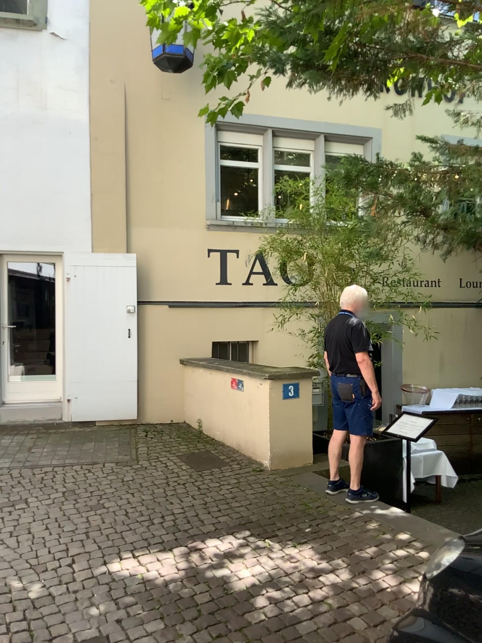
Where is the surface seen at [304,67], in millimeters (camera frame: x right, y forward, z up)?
(497, 4293, 2027)

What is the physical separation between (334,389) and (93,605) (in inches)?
92.5

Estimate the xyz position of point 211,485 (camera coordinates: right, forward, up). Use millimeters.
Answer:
(-273, 4672, -1447)

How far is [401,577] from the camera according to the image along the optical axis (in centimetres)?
307

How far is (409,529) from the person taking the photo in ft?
12.0

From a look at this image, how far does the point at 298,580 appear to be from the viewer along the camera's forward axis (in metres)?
3.07

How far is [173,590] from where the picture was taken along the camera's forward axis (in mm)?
3016

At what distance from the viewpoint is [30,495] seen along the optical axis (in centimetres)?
445

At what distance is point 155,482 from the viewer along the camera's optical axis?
473cm

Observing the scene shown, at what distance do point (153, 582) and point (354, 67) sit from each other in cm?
381

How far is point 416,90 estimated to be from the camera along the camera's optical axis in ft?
13.4

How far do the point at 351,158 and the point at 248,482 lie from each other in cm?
294

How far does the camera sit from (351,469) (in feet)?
14.2

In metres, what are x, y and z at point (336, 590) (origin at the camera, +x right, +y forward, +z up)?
(0.52, 2.96, -1.50)

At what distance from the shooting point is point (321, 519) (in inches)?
153
